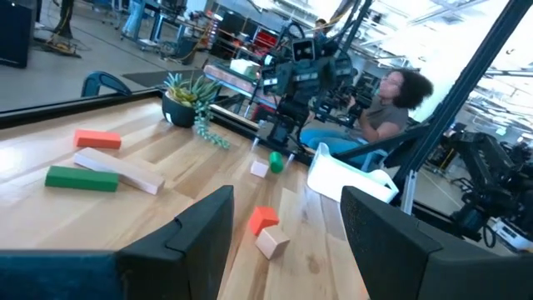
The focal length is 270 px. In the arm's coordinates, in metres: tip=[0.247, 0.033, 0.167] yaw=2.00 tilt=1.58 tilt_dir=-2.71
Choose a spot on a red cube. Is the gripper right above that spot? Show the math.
Red cube: at (264, 218)
Spot straight below the gripper: below the image
Gap right in the image: about 0.048 m
Gap up in the image: about 0.237 m
Image right, in the arm's axes = (cos(yaw), sin(yaw)) = (cos(2.00), sin(2.00)) = (-0.416, 0.909)
Image up, in the arm's axes = (-sin(yaw), cos(yaw)) = (-0.909, -0.416)
Move = gap right * image right + gap up * image up = 0.048 * (-0.416, 0.909) + 0.237 * (-0.909, -0.416) = (-0.235, -0.055) m
Target = tip + move = (0.247, 0.033) + (-0.235, -0.055) = (0.012, -0.022) m
Length of the move = sqrt((-0.235)^2 + (-0.055)^2) = 0.241 m
Lined up (within 0.02 m)? 0.241 >= 0.02, so no
